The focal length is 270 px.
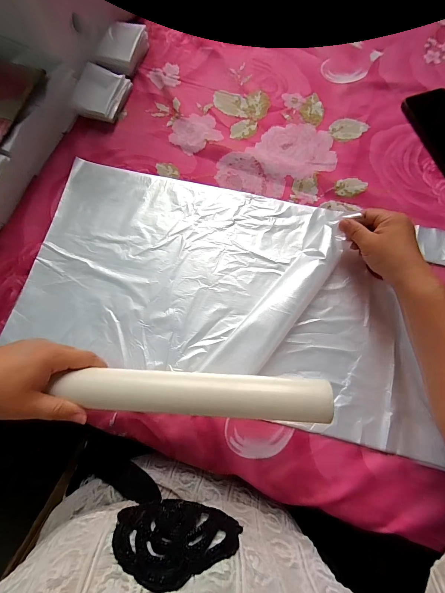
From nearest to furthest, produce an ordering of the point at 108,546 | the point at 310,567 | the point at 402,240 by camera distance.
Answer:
the point at 108,546 → the point at 310,567 → the point at 402,240

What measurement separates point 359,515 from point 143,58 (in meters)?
0.762

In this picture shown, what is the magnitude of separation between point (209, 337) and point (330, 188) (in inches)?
11.50

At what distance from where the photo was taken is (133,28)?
0.467 m

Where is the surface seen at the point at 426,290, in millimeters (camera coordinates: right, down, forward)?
(212, -7, 282)

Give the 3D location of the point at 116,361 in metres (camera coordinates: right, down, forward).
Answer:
(-0.136, 0.084, 0.346)

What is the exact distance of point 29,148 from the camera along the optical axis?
15.58 inches

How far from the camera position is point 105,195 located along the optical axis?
41.2cm

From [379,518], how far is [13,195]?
63.5 cm

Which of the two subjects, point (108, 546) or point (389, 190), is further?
point (389, 190)

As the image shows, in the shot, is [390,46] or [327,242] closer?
[327,242]

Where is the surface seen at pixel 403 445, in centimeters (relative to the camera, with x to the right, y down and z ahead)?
(21.4, 17.7, 32.1)

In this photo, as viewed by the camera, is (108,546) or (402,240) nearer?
(108,546)

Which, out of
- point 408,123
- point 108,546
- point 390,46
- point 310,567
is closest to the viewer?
point 108,546

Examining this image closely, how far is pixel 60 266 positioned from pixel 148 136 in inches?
9.98

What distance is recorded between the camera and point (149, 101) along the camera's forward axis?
466 mm

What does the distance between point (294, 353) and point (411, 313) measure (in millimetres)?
137

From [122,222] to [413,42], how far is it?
612mm

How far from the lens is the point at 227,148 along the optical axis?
0.435 metres

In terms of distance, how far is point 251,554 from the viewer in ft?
0.699

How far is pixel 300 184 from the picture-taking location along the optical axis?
418 mm

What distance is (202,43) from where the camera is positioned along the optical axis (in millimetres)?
498

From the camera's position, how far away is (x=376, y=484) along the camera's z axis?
1.031ft
